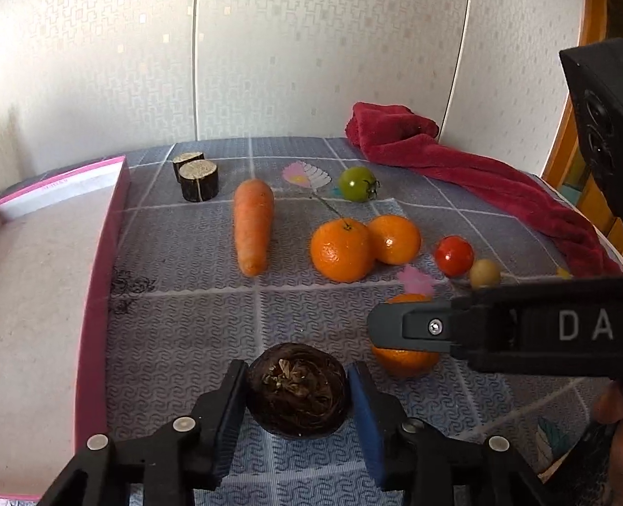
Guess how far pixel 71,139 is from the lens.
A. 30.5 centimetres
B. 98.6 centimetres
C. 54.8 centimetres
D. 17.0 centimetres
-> A
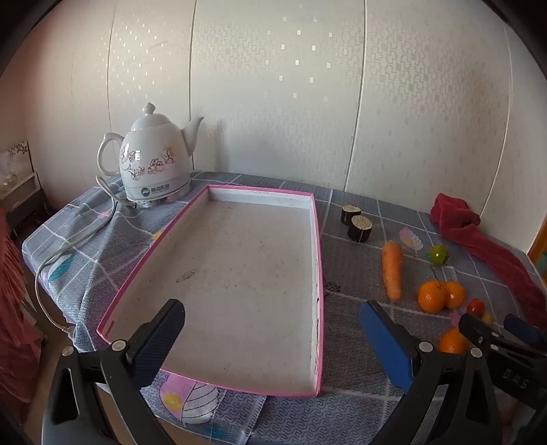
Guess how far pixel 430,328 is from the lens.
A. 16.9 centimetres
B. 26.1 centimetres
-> A
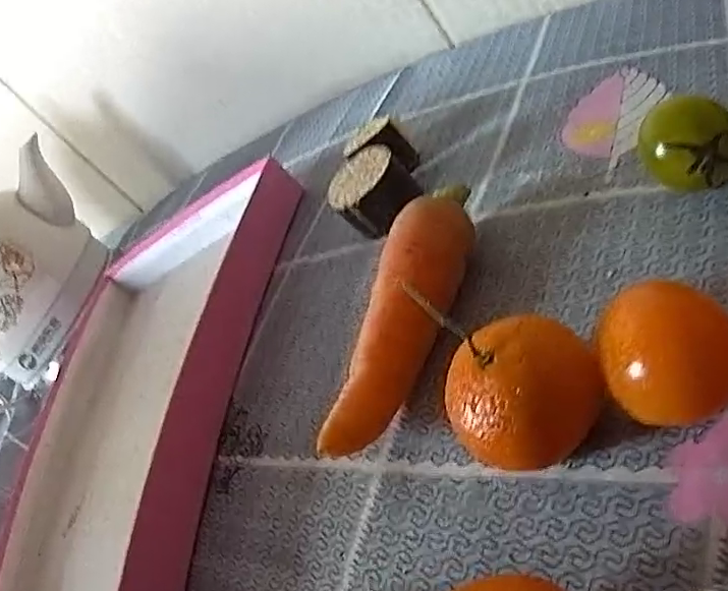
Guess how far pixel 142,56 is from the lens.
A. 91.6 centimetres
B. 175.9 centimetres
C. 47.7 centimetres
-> C
